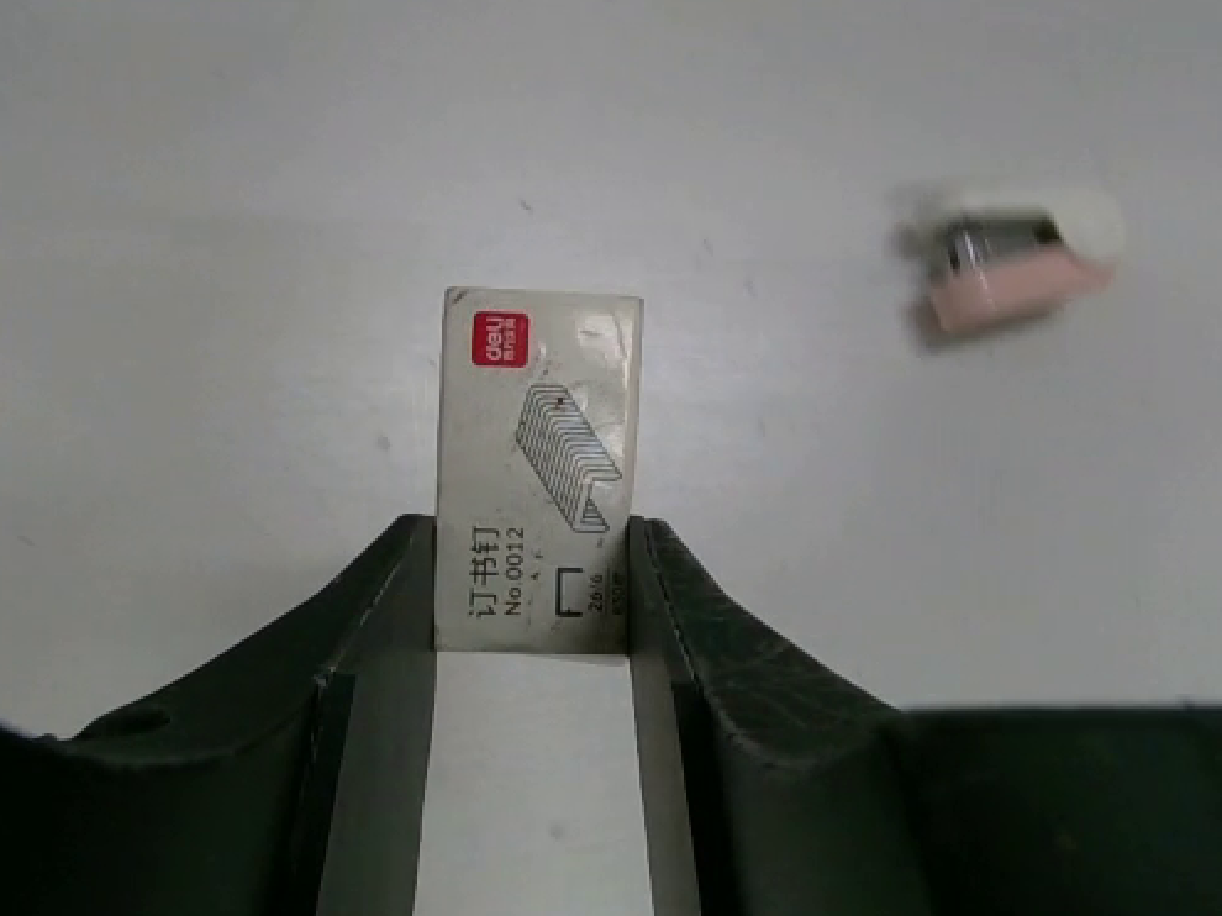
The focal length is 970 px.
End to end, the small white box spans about 5 cm.
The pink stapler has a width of 4 cm.
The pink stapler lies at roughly 30 cm from the camera.
